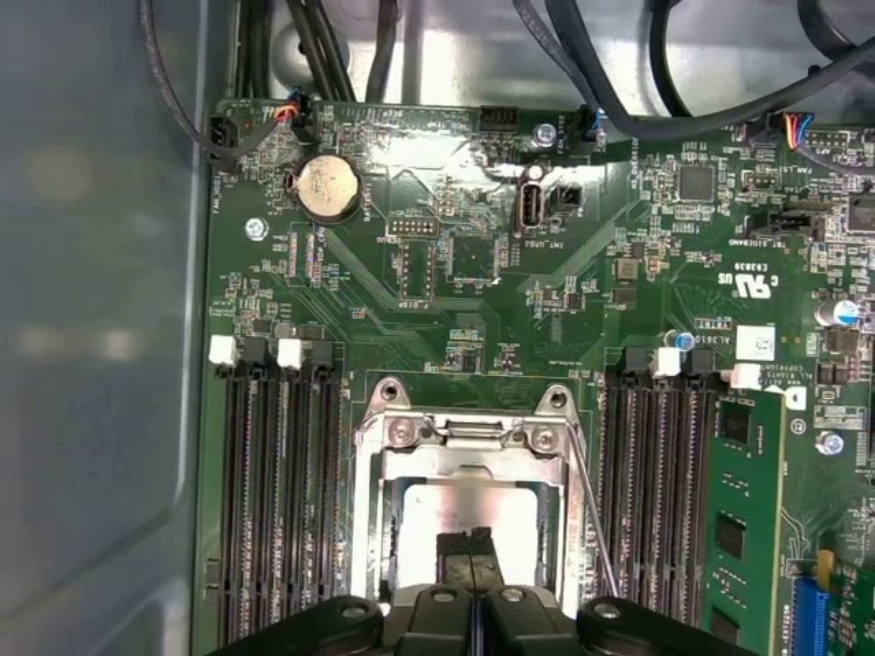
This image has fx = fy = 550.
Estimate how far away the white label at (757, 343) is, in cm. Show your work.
Physical span ≈ 1.3 cm
Edges: (736, 343), (774, 343)
Apparent span = 774 - 736 = 38 px
Depth = focal length · physical span / apparent span = 550 · 1.3 / 38 = 18.8 cm
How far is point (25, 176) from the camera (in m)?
0.102
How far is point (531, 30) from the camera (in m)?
0.127
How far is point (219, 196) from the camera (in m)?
0.180
